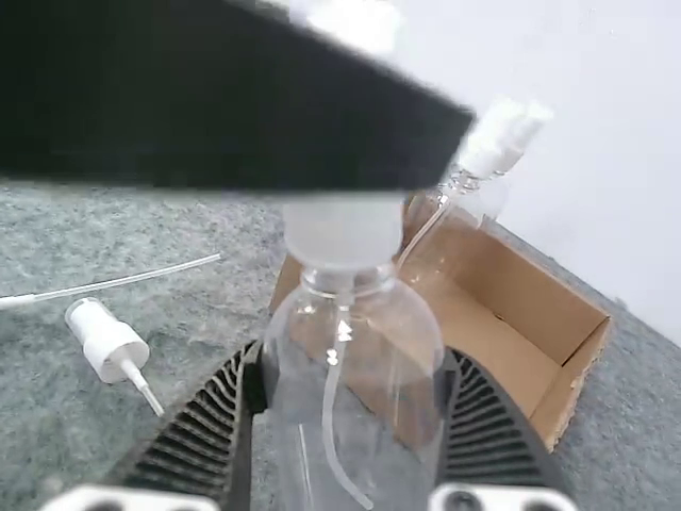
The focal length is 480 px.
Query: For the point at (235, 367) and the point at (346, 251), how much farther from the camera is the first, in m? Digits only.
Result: 0.023
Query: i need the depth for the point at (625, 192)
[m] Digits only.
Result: 0.402
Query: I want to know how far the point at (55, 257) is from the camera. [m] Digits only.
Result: 0.256
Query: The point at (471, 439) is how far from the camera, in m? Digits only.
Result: 0.090
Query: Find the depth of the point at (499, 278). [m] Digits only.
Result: 0.339
